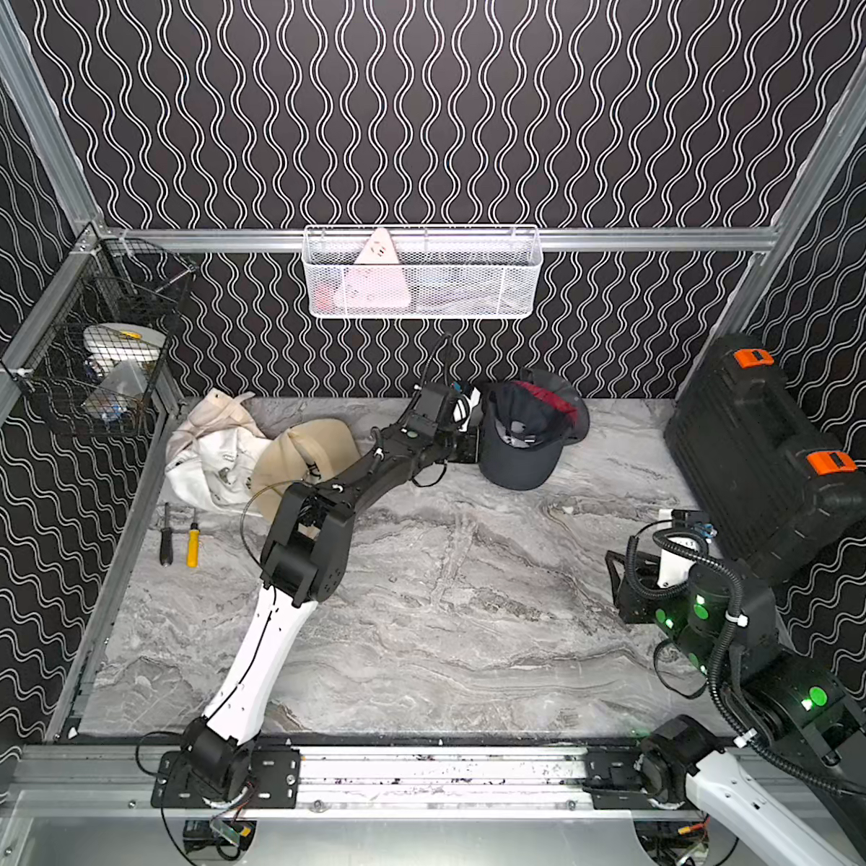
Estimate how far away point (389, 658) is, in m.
0.869
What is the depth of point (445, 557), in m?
0.986
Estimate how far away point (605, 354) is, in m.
1.182
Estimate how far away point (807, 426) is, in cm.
81.9
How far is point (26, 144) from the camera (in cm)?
79.4
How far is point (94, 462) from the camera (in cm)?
96.7
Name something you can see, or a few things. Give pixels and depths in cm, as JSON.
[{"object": "cream cap with text", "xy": [217, 410], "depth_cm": 115.2}, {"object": "white cap at back", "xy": [217, 470], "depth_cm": 104.7}, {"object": "black tool case", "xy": [741, 451], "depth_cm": 89.1}, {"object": "black wire basket", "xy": [99, 364], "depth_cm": 84.3}, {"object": "aluminium base rail", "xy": [369, 776], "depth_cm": 77.3}, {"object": "aluminium back crossbar", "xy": [109, 235], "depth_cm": 92.7}]
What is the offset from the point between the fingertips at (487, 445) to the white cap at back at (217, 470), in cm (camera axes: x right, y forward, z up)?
-52.2, 1.8, -4.7
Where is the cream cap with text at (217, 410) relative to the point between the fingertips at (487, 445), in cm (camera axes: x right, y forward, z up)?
-55.8, 12.3, 7.7
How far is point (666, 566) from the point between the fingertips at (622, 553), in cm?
8.6
